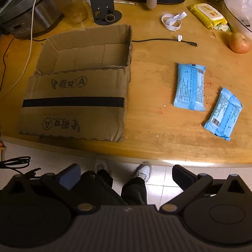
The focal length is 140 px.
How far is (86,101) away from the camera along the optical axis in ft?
0.80

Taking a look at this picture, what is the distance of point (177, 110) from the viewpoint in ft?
1.04

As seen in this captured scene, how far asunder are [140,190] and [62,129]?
714 mm

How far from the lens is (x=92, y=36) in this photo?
31.9 centimetres

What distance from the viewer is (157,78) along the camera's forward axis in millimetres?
331

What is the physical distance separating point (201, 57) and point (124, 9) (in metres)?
0.31

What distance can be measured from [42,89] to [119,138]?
190 millimetres

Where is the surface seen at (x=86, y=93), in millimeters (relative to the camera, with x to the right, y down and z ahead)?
(-70, -58, 246)

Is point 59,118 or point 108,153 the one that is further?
point 108,153

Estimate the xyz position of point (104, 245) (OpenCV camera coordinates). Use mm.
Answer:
(-7, 38, 34)

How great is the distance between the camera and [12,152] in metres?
1.15

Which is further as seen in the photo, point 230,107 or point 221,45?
point 221,45

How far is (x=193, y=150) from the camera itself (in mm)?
299

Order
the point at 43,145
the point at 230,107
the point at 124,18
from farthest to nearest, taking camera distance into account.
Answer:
1. the point at 124,18
2. the point at 43,145
3. the point at 230,107

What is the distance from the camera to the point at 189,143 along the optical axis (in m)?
0.30

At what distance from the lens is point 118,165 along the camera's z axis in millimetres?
1029

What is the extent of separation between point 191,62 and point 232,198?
0.37 m
